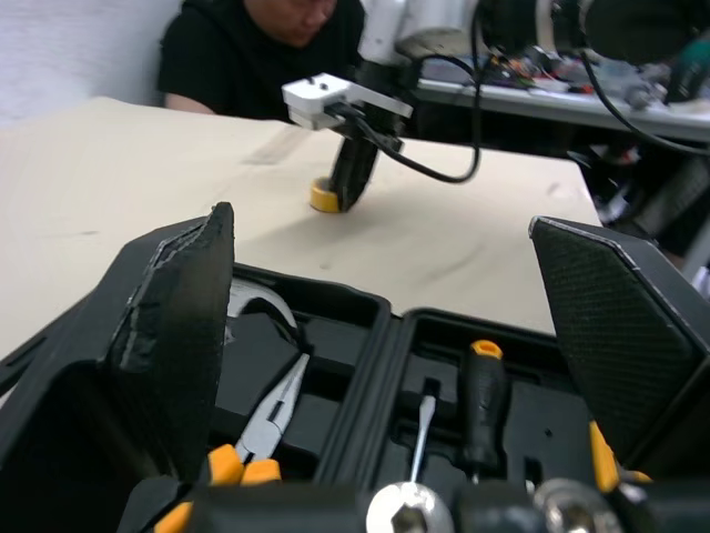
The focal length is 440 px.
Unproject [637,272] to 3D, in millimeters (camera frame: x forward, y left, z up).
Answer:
(65, -42, -1)

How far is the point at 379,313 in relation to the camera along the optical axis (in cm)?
25.6

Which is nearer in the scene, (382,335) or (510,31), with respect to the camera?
(382,335)

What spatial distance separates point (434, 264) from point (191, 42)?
0.743 m

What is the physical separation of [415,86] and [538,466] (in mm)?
312

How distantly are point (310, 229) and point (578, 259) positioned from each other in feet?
1.086

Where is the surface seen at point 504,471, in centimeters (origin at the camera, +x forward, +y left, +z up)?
(19.1, -6.5, -9.0)

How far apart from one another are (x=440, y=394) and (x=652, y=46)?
0.280m

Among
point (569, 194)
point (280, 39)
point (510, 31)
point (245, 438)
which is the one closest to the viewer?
point (245, 438)

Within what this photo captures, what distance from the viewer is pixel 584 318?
0.079 metres

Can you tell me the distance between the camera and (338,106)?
1.162ft

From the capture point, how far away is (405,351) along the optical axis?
23.1 centimetres

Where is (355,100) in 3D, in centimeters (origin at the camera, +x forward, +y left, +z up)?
(36.3, 0.1, 13.9)

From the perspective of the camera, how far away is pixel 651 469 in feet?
0.213

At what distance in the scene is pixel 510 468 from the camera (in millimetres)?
187

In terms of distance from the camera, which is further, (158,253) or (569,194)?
(569,194)

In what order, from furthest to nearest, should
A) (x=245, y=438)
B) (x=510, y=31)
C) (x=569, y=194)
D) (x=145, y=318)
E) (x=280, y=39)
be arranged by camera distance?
(x=280, y=39), (x=569, y=194), (x=510, y=31), (x=245, y=438), (x=145, y=318)

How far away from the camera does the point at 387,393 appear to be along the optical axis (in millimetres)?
208

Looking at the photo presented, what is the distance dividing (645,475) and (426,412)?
0.146 m

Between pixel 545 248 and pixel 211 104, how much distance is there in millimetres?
886

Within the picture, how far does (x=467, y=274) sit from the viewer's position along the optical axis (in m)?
0.346

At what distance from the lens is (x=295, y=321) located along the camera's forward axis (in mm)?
270

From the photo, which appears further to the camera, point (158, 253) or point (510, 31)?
point (510, 31)
